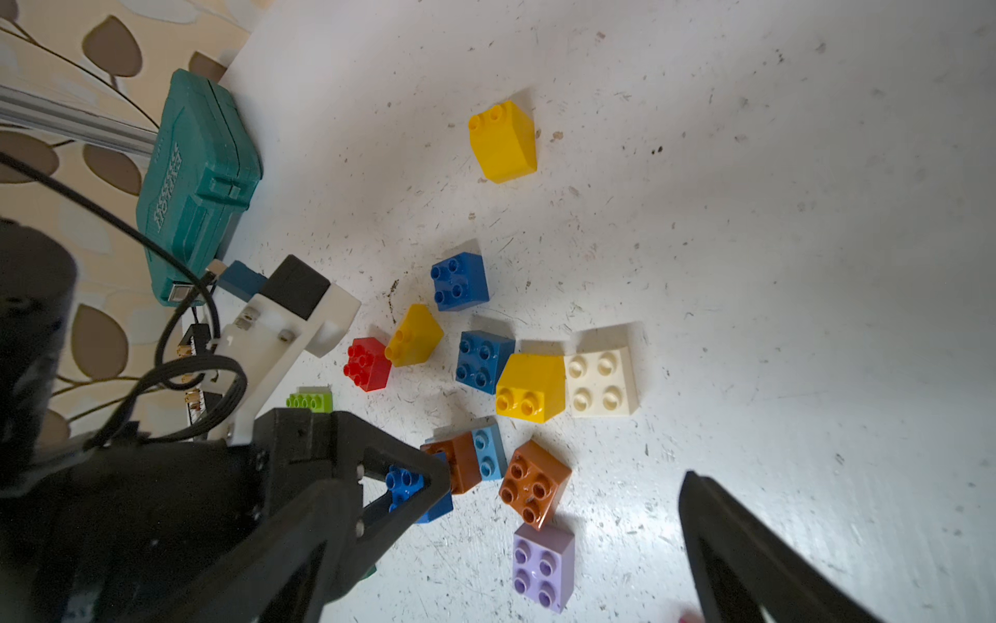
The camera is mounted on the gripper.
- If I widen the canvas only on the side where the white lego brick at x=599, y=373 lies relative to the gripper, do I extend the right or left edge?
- right
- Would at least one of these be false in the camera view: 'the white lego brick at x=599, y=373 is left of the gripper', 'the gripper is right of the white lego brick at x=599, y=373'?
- yes
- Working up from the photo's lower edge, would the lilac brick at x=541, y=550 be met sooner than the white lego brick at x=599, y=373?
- yes
